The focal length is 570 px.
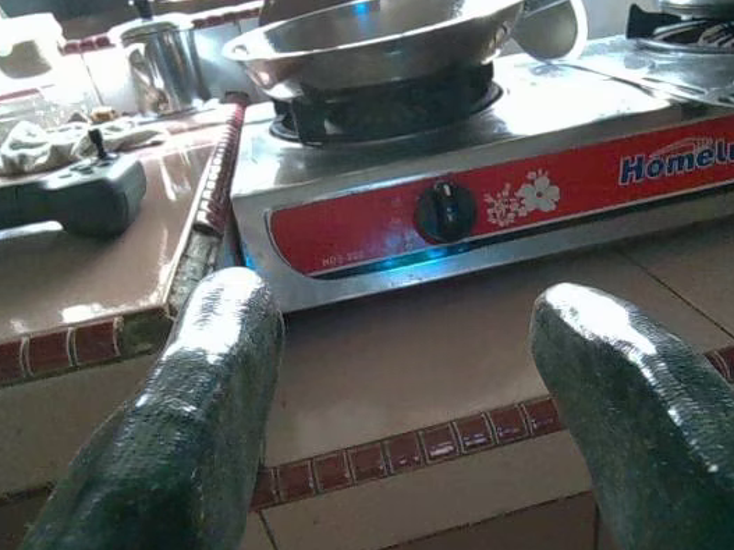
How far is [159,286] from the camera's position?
25.9 centimetres

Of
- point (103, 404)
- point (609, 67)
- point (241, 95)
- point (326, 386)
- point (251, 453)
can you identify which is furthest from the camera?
point (241, 95)

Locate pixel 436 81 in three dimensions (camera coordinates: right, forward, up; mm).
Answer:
(53, 428, 147)

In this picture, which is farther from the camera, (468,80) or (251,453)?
(468,80)

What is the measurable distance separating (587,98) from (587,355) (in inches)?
15.99

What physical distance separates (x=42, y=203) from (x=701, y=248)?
421mm

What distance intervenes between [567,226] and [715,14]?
0.311m

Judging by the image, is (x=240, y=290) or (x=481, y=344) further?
(x=481, y=344)

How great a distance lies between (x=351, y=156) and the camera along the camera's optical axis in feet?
1.330

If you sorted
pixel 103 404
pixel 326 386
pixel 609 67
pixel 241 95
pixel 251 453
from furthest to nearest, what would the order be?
pixel 241 95 → pixel 609 67 → pixel 326 386 → pixel 103 404 → pixel 251 453

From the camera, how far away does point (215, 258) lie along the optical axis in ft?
1.011

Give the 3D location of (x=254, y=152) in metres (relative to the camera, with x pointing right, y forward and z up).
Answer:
(-0.091, 0.462, 0.099)

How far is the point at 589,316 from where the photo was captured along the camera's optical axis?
0.285 feet

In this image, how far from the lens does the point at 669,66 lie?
48.2 cm

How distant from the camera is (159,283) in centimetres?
26.3

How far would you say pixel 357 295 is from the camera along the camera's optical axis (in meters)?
0.376

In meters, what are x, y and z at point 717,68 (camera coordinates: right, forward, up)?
(0.286, 0.449, 0.168)

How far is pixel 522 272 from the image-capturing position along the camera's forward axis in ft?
1.333

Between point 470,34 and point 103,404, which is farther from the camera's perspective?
point 470,34

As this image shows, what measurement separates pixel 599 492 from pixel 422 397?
0.774 feet

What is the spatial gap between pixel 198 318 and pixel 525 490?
0.934 feet

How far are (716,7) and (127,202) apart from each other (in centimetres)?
53.1

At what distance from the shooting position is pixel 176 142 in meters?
0.533
